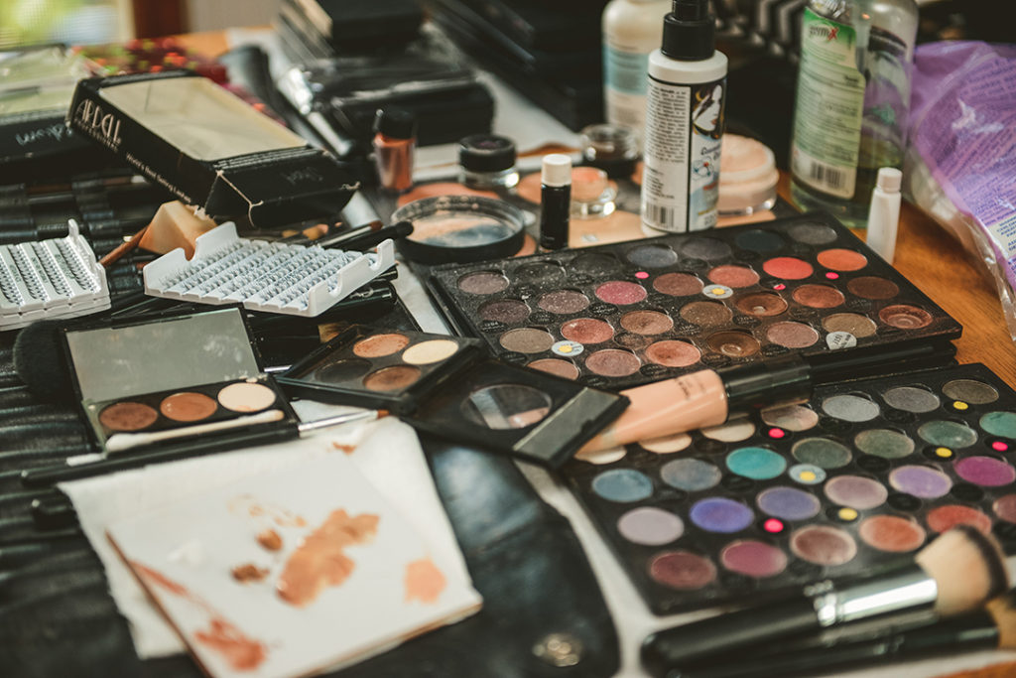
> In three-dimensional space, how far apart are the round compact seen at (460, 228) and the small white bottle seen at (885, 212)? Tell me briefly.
Roughly 20.0 centimetres.
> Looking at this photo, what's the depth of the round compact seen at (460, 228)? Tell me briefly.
82.7 centimetres, roughly.
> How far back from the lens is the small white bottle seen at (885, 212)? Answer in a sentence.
I'd say 78.8 centimetres.
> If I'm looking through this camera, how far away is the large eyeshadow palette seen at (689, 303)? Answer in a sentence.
The camera is 74.4 centimetres from the large eyeshadow palette seen at (689, 303).
